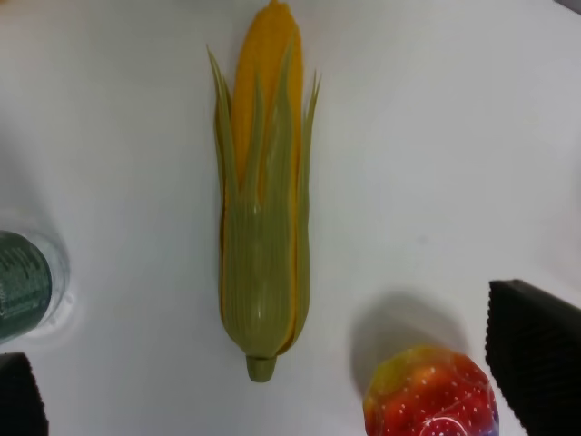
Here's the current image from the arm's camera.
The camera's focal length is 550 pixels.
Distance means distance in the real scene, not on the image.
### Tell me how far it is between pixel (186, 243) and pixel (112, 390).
about 0.095 m

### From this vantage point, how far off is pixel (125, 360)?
about 0.319 m

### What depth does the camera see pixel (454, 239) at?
about 0.310 m

